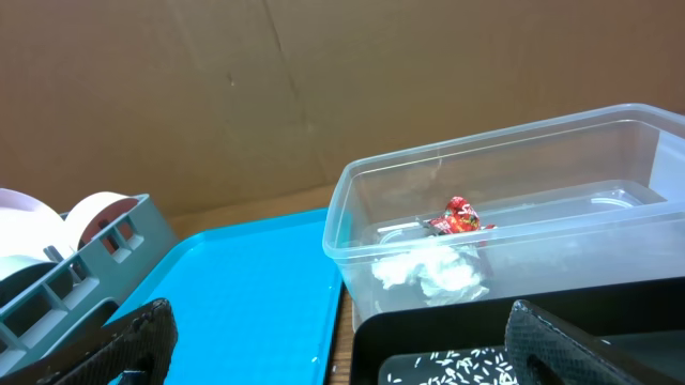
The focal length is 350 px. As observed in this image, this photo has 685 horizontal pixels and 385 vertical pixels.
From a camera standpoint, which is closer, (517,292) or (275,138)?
(517,292)

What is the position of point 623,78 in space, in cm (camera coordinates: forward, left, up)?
(50.6, -41.9, 16.6)

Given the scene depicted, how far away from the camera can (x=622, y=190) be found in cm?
37.9

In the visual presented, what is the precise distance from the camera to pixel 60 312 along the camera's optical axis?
1.298 ft

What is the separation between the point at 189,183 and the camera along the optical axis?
2.291 ft

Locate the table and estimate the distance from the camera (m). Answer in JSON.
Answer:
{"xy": [338, 348], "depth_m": 0.316}

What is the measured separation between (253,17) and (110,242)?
39.1cm

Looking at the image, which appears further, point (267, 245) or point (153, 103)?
point (153, 103)

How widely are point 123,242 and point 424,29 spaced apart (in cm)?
53.7

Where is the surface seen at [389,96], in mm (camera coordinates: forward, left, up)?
(566, -81, 153)

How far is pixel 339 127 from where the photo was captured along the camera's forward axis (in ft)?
1.974

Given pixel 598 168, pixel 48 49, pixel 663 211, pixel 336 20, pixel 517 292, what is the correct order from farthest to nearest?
1. pixel 48 49
2. pixel 336 20
3. pixel 598 168
4. pixel 517 292
5. pixel 663 211

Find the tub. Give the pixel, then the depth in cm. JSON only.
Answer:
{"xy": [503, 183], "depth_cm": 41.2}

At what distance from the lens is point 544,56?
50.7cm

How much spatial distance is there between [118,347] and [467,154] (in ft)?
1.276

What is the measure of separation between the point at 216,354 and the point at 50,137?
633 mm

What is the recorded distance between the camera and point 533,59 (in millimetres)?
511

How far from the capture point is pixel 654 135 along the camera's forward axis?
1.064ft

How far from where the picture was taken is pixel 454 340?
27.6 centimetres

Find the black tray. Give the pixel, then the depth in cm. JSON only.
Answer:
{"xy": [450, 337], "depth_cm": 27.6}

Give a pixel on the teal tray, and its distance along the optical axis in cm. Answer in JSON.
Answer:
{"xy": [246, 289], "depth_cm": 43.2}
